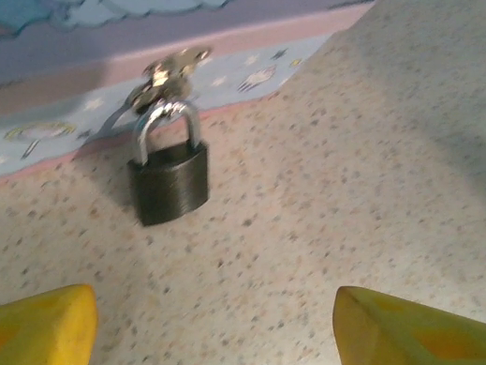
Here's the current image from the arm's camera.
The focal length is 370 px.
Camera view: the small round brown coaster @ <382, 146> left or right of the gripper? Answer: This photo doesn't show any small round brown coaster.
Find the padlock and give the pixel. Answer: <169, 182>
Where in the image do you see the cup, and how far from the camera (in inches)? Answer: I can't spot any cup.
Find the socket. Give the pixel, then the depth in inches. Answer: No socket in view, so I can't say.
